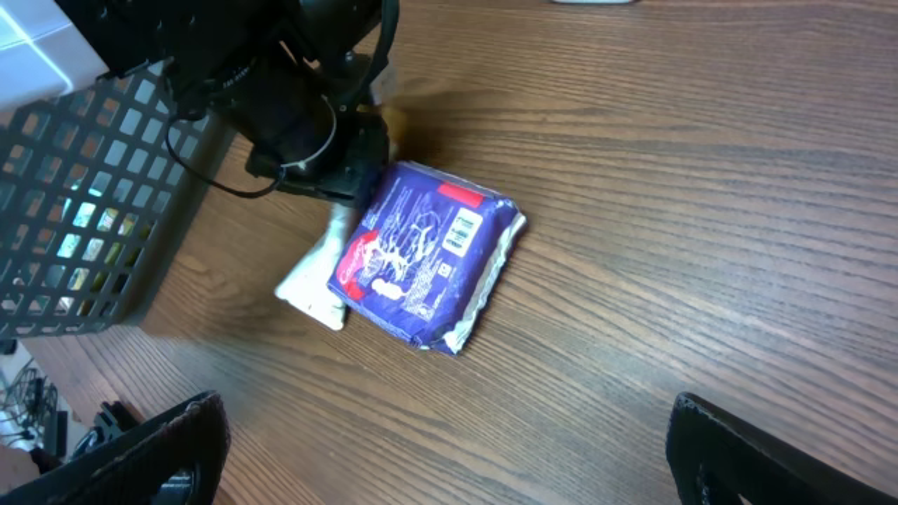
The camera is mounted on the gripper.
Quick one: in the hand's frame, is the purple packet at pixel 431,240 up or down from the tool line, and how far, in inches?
down: 2.6 inches
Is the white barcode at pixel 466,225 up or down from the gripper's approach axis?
down
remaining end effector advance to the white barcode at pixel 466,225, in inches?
9.4 inches
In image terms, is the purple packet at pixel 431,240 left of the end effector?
yes
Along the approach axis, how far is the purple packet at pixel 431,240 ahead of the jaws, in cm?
24.5 centimeters
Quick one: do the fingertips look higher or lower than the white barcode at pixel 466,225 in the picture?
lower
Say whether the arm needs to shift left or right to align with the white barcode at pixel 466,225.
right
